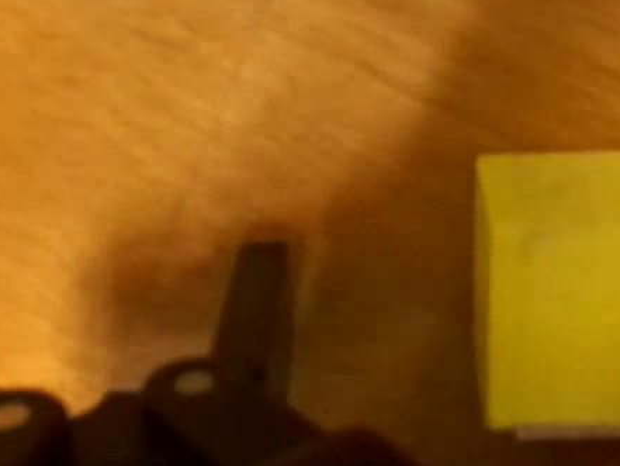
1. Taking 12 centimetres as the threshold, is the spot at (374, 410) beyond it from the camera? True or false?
true
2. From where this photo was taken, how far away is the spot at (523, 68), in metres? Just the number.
0.152
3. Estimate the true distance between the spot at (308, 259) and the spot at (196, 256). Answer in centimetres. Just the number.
1.8
